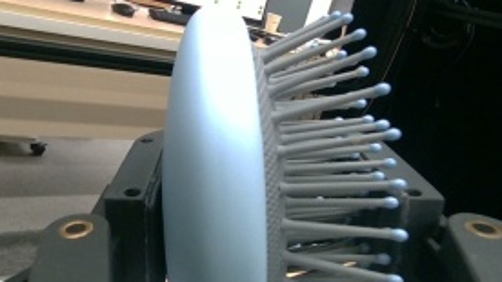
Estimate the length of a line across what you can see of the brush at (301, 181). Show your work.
Actual size ≈ 5.1 cm
Edge pixels: (162, 181), (404, 181)
Size in pixels = 404 − 162 = 242 px
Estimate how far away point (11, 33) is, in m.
1.08
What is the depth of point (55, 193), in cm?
157.4
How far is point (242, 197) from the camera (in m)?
0.07
